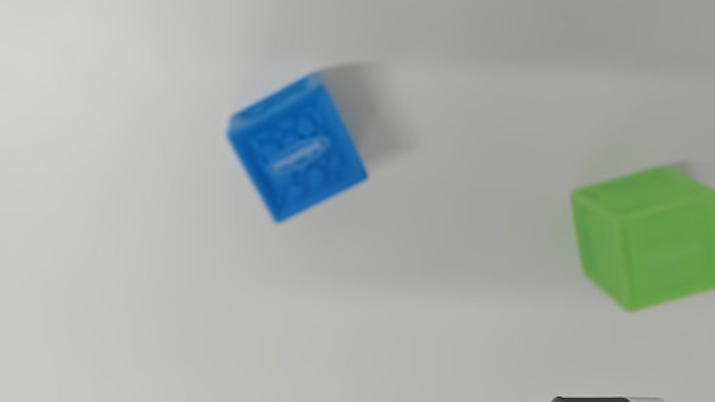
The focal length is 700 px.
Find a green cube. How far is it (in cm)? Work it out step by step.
Position in the image: (646, 239)
Opposite edges: (636, 172), (662, 303)
Span in pixels = √((662 - 636)² + (303 - 172)²) = 134 px
Actual span ≈ 7.5 cm
Distance = focal length · actual span / span in pixels = 700 · 7.5 / 134 = 39.2 cm
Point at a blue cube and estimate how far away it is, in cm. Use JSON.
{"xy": [298, 149], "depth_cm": 34.9}
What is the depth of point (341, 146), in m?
0.350
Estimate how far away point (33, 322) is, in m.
0.430
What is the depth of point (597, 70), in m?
0.389
